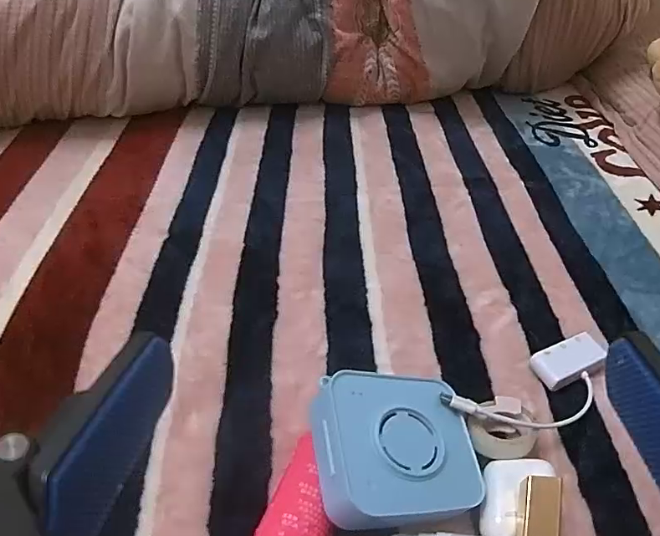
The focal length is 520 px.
The distance from the camera to pixel [213, 52] is 51.9 centimeters.
Seen from the camera, pixel [219, 459] lies at a depth of 27.7 centimeters.
The picture puts pixel [335, 400] at a depth of 24.8 centimeters.
Between pixel [564, 143] and pixel [213, 52], the distance is 42.2 centimeters.
